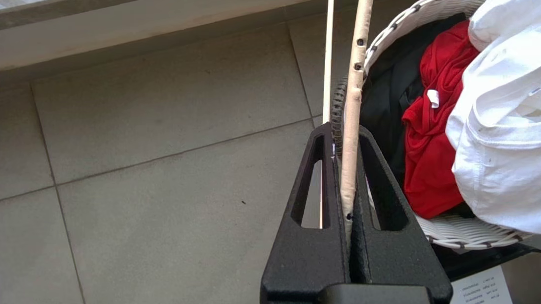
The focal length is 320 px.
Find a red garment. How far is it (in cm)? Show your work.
Location: (432, 192)
Edge pixels: (426, 217), (446, 30)
Span in the image = √((446 - 426)² + (217 - 30)²) = 188 px
Physical span ≈ 29.2 cm
Distance from the camera = focal length · physical span / span in the image = 320 · 29.2 / 188 = 49.7 cm
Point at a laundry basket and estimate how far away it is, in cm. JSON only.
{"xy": [454, 232], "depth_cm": 48.1}
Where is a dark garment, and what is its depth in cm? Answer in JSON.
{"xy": [392, 87], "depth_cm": 48.6}
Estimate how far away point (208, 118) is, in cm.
80.6
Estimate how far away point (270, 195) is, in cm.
79.2
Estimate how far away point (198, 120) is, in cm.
80.5
